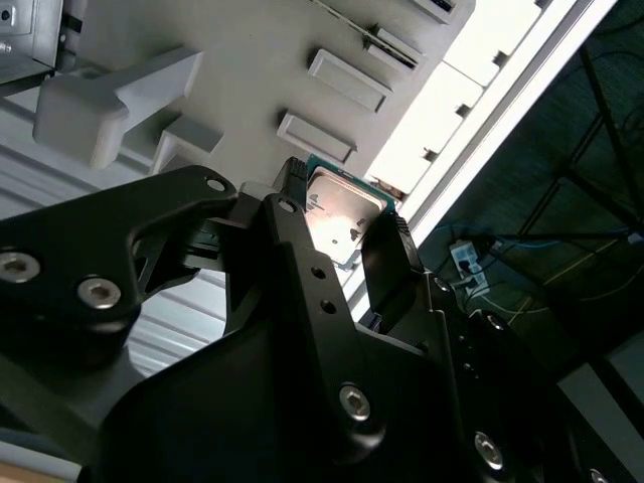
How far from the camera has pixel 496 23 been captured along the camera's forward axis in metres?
0.26

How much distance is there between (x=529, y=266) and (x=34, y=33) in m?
1.43

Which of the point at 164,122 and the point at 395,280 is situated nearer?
the point at 395,280

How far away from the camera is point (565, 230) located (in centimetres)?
126.7

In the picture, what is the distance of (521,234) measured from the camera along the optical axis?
1.15 m

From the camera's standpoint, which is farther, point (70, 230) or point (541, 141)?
point (541, 141)

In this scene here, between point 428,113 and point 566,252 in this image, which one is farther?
point 566,252

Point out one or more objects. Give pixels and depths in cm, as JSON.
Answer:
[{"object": "cpu", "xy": [341, 211], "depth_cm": 15.1}]

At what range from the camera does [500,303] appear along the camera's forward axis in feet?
4.72

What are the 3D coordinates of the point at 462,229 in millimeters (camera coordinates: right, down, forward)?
(464, -31, 1303)

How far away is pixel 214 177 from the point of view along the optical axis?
0.367 feet

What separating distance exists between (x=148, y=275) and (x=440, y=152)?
0.26 m

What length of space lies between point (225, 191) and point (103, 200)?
33 millimetres

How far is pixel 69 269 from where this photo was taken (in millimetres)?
65

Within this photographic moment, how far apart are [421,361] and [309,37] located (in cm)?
23.6

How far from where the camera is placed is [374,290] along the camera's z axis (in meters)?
0.14

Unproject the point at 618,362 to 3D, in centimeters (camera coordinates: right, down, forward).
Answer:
(84.2, 34.9, 111.4)

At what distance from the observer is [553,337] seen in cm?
152.2
